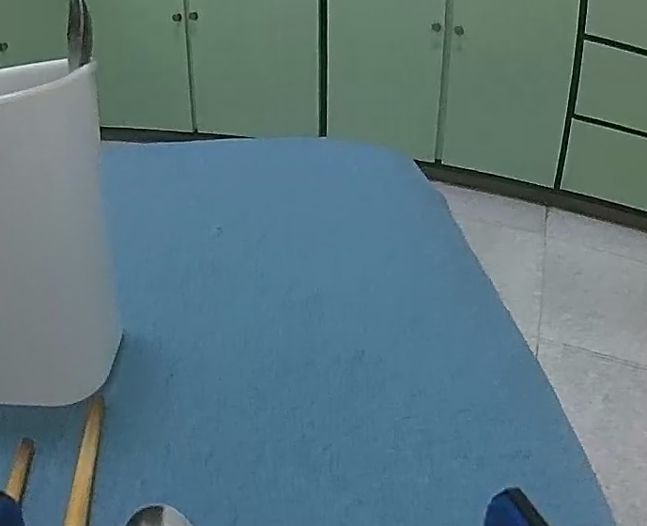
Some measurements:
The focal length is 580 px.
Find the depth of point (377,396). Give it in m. The depth is 0.217 m.
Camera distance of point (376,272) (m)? That's 0.294 m.
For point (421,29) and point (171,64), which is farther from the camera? Point (171,64), I'd say.
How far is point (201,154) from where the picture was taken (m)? About 0.433 m.
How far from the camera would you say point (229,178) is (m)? Close to 0.392 m.
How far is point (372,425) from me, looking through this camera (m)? That's 0.203 m.
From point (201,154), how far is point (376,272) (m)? Around 0.203 m, point to point.
